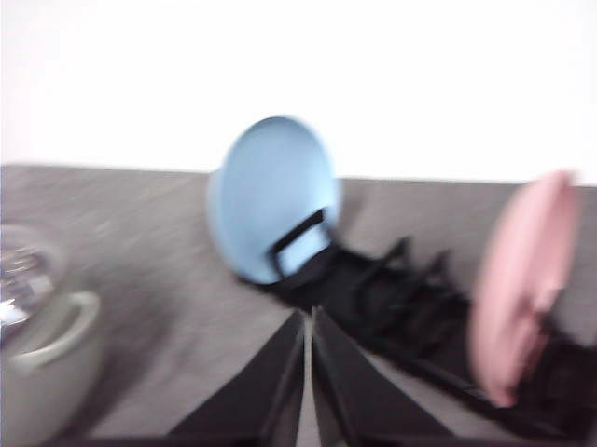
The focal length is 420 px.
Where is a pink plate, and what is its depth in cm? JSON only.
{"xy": [520, 279], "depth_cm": 28.2}
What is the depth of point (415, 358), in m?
0.408
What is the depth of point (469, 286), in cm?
51.2
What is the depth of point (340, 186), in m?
0.737
